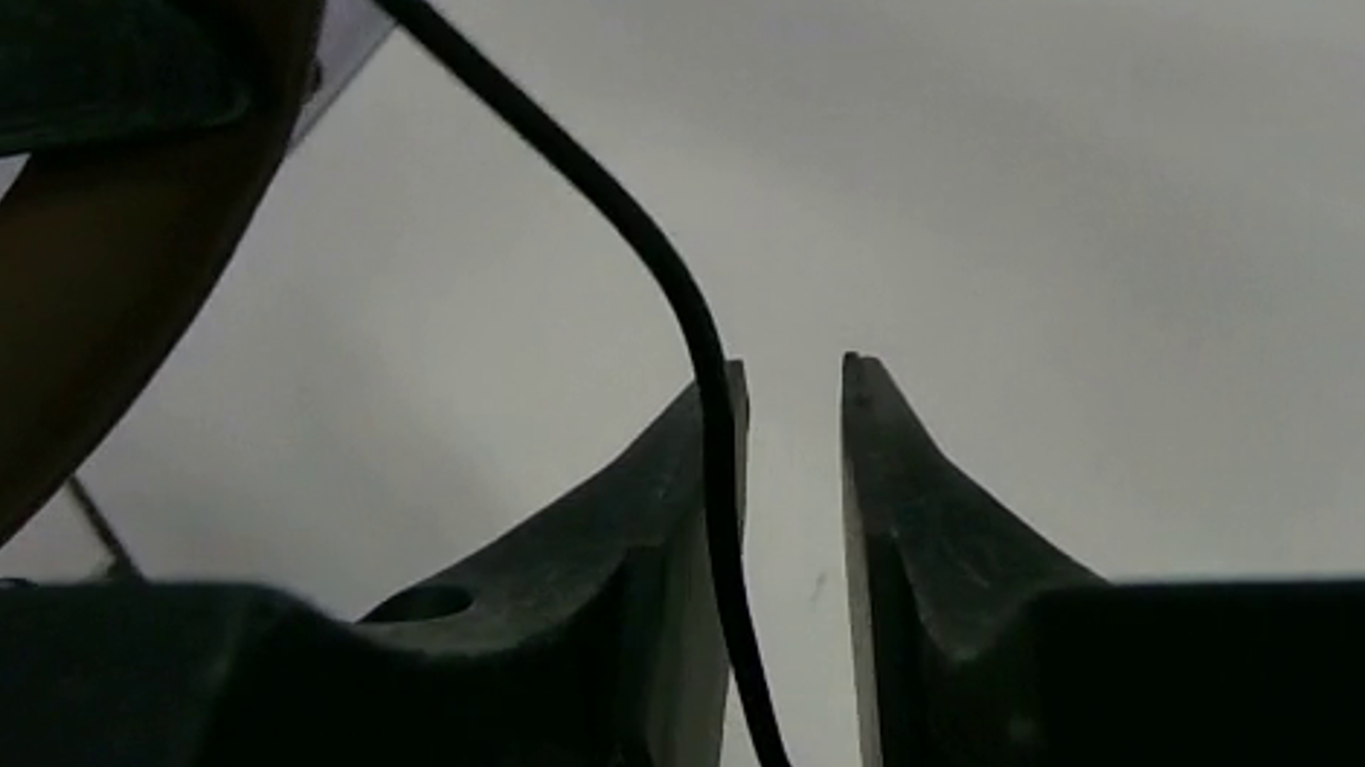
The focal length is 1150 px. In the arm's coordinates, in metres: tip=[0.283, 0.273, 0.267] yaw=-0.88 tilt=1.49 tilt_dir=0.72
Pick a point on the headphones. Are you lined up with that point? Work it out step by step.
Headphones: at (103, 199)
Going straight down, the gripper lands at: (1150, 736)
Error right in the picture ≈ -0.089 m
Error up in the picture ≈ 0.028 m
Picture right, in the arm's axes = (cos(yaw), sin(yaw)) = (cos(-0.88), sin(-0.88)) = (0.637, -0.771)
Picture up, in the arm's axes = (-sin(yaw), cos(yaw)) = (0.771, 0.637)
Move = error right · picture right + error up · picture up = -0.089 · (0.637, -0.771) + 0.028 · (0.771, 0.637) = (-0.035, 0.086) m
Goal = tip + move = (0.283, 0.273) + (-0.035, 0.086) = (0.248, 0.359) m
Length of the move = √((-0.035)² + 0.086²) = 0.093 m
Lined up (within 0.02 m)? 0.093 ≥ 0.02, so no
